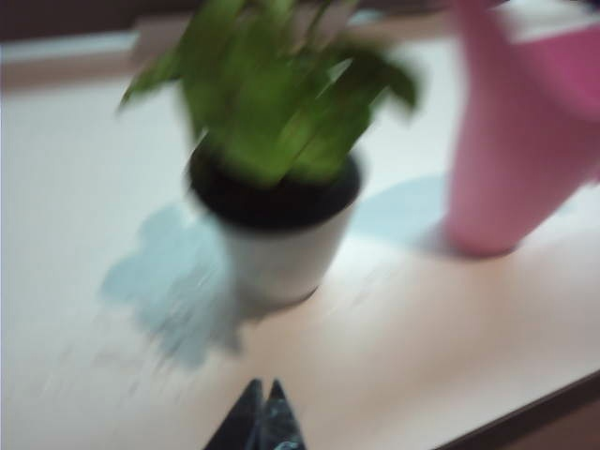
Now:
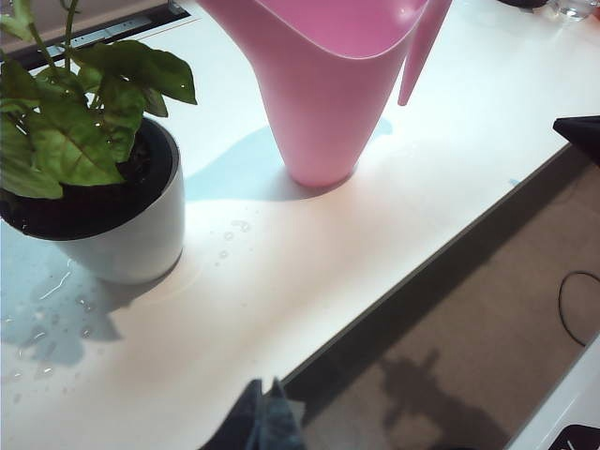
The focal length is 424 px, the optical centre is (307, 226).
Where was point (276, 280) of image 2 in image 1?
[417, 342]
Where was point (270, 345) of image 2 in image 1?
[403, 415]
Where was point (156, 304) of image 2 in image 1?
[286, 329]
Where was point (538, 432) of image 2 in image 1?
out of view
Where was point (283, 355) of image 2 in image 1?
[417, 432]
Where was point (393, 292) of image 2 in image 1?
[558, 396]
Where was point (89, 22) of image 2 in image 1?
hidden
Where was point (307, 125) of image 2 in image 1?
[501, 178]
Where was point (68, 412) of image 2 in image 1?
[177, 419]
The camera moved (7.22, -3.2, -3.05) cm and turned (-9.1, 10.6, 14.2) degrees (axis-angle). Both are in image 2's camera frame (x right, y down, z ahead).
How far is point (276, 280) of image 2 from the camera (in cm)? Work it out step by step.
Same point in image 1: (417, 342)
Lens distortion: small
Corrected for the turn = (417, 342) rotated by (9.1, -10.6, -14.2) degrees = (350, 251)
Parallax in x = 350 - 276 = 74 px
Pixels from centre = 350 - 307 = 43 px
Depth = (focal length * move right - pixels from centre * move ahead) / parallax = (424 * 7.22 - 43 * (-3.05)) / 74 = (3061.28 - (-131.15)) / 74 = 3192.43 / 74 = 43.1 cm
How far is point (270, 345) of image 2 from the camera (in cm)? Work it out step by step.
Same point in image 1: (403, 415)
Lens distortion: small
Corrected for the turn = (403, 415) rotated by (9.1, -10.6, -14.2) degrees = (353, 318)
Parallax in x = 353 - 270 = 83 px
Pixels from centre = 353 - 307 = 46 px
Depth = (focal length * move right - pixels from centre * move ahead) / parallax = (424 * 7.22 - 46 * (-3.05)) / 83 = (3061.28 - (-140.3)) / 83 = 3201.58 / 83 = 38.6 cm
